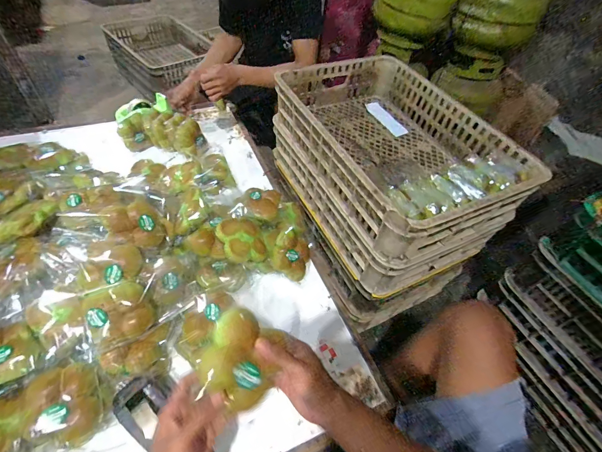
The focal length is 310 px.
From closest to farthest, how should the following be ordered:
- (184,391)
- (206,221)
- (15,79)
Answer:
(184,391)
(206,221)
(15,79)

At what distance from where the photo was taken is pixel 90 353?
0.593 metres

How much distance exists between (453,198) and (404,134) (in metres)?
0.392

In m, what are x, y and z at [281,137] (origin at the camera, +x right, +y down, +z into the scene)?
(-0.059, -0.266, 0.927)

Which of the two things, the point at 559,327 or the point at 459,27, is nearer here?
the point at 559,327

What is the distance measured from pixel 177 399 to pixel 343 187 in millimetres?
505

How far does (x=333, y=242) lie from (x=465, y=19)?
87.3 cm

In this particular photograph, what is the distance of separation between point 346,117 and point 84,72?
5.910 feet

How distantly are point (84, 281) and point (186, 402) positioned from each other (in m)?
0.380

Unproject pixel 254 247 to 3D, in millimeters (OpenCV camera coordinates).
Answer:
(-108, 50, 724)

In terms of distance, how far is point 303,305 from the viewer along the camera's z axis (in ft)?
2.524

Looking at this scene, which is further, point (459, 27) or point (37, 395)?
point (459, 27)

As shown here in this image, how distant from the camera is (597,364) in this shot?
0.690 metres

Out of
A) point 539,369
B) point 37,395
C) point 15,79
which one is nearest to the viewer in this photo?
point 37,395

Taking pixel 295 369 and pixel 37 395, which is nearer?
pixel 295 369

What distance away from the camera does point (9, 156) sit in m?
0.904

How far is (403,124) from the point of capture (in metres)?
0.987

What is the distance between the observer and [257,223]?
79.2cm

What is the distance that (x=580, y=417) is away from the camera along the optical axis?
29.92 inches

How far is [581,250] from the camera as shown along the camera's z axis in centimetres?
64.7

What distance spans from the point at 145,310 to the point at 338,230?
467 mm

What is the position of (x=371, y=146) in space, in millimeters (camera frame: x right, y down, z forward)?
(208, -233, 917)

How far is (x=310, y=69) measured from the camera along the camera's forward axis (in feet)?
3.015
